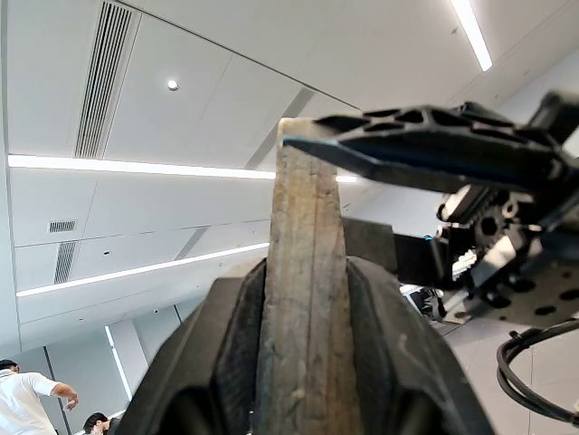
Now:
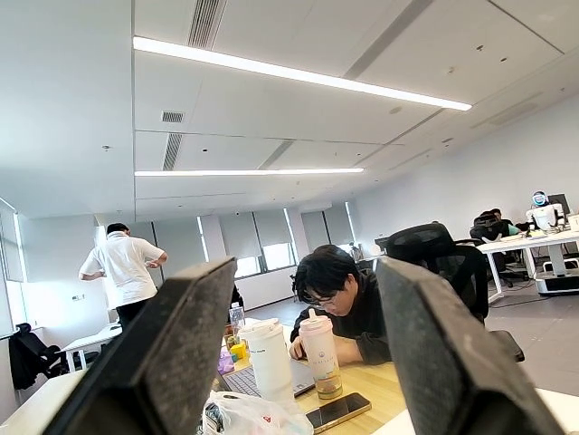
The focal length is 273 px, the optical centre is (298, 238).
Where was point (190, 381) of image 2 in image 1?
on the gripper
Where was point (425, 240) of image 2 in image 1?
hidden
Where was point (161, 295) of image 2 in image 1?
on the gripper
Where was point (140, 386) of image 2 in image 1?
on the gripper
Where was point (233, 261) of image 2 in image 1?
moved
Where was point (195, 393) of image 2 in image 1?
on the gripper
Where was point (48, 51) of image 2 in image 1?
out of view
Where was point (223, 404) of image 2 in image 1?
out of view
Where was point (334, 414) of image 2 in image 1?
out of view
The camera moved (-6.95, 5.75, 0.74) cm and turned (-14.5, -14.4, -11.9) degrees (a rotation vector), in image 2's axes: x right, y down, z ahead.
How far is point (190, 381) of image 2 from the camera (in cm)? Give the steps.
Same point in image 1: it moves with the camera, so can't triangulate
Depth ≈ 6.7 cm
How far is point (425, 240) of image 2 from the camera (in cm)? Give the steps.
Same point in image 1: hidden, so can't triangulate
Depth ≈ 112.1 cm
